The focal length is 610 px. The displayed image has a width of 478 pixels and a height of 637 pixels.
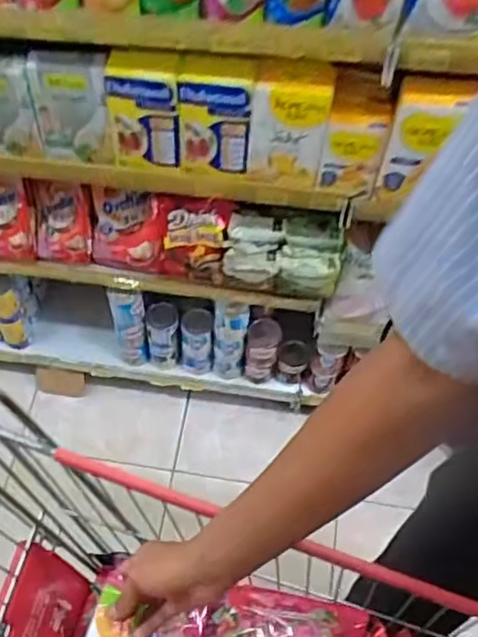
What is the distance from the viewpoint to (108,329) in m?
1.53

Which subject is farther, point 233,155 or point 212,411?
point 212,411

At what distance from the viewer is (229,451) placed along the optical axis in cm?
152.2

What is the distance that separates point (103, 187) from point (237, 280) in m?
0.31

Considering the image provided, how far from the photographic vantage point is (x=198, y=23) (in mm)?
949

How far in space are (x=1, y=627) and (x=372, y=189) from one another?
2.871 ft

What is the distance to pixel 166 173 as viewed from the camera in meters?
1.12

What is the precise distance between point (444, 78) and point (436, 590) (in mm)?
681

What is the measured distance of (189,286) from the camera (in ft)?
4.39

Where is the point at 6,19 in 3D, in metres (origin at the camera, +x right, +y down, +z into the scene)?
(-0.346, -0.417, 0.985)

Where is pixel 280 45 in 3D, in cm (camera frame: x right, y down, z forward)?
(4.6, -34.7, 94.7)

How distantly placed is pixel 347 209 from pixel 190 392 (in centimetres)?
63.6

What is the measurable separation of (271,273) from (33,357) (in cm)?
70.3

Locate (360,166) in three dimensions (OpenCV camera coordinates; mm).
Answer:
(183, -221, 1086)

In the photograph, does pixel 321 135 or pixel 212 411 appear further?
pixel 212 411

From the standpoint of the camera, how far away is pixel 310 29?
0.93 meters

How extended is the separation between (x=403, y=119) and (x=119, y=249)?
57.2 cm

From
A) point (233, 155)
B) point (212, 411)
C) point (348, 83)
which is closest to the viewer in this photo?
point (348, 83)

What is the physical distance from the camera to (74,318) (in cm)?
151.8

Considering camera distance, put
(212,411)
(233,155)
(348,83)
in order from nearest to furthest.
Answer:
(348,83), (233,155), (212,411)

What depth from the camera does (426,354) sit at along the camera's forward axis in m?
0.39

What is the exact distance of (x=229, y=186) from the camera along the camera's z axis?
44.65 inches

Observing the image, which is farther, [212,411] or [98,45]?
[212,411]
